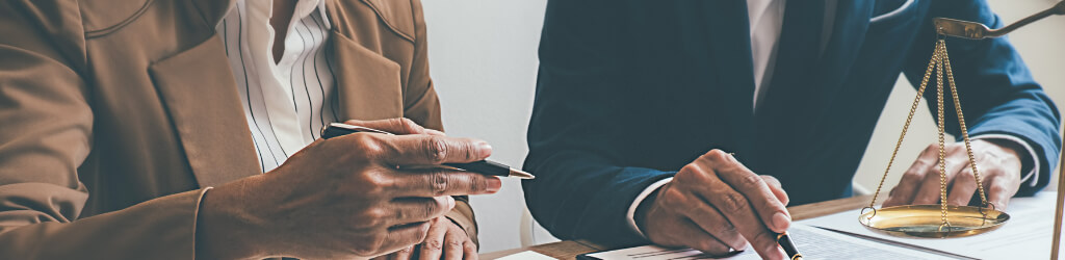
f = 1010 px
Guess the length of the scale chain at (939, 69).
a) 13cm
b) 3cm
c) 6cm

a

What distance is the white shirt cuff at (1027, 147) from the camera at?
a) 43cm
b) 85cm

b

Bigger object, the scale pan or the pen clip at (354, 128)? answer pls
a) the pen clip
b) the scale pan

b

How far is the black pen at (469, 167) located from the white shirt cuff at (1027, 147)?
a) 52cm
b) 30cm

a

